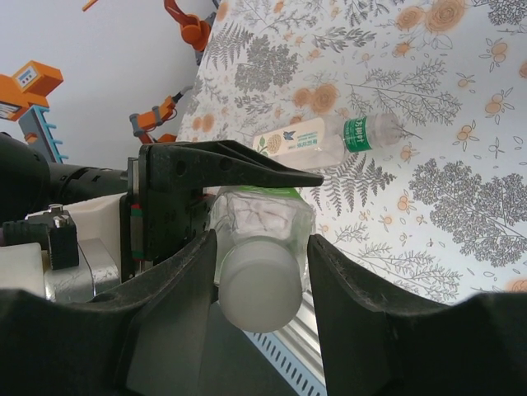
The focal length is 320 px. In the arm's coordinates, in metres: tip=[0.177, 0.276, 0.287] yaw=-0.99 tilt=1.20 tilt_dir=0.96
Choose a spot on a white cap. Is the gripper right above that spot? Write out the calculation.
White cap: pixel (260, 286)
Where the gripper would land: (444, 248)
Error right in the picture ≈ 0.018 m (measured parallel to the ground, though from here the point appears left of the landing spot)
Error up in the picture ≈ -0.019 m
Picture right, in the arm's axes = (cos(yaw), sin(yaw)) = (cos(-0.99), sin(-0.99)) = (0.549, -0.836)
Picture up, in the arm's axes = (-sin(yaw), cos(yaw)) = (0.836, 0.549)
Move = error right × picture right + error up × picture up = 0.018 × (0.549, -0.836) + (-0.019) × (0.836, 0.549) = (-0.006, -0.025) m
Target = tip + move = (0.177, 0.276) + (-0.006, -0.025) = (0.171, 0.251) m
Length of the move = √((-0.006)² + (-0.025)²) = 0.026 m
Lined up (within 0.02 m)? 0.026 ≥ 0.02, so no
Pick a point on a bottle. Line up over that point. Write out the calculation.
Bottle: pixel (317, 143)
Where the gripper would land: (444, 248)
Error right in the picture ≈ -0.114 m
Error up in the picture ≈ 0.126 m
Picture right, in the arm's axes = (cos(yaw), sin(yaw)) = (cos(-0.99), sin(-0.99)) = (0.549, -0.836)
Picture up, in the arm's axes = (-sin(yaw), cos(yaw)) = (0.836, 0.549)
Move = error right × picture right + error up × picture up = -0.114 × (0.549, -0.836) + 0.126 × (0.836, 0.549) = (0.043, 0.164) m
Target = tip + move = (0.177, 0.276) + (0.043, 0.164) = (0.220, 0.440) m
Length of the move = √(0.043² + 0.164²) = 0.170 m
Lined up already (within 0.02 m)? 0.170 ≥ 0.02, so no
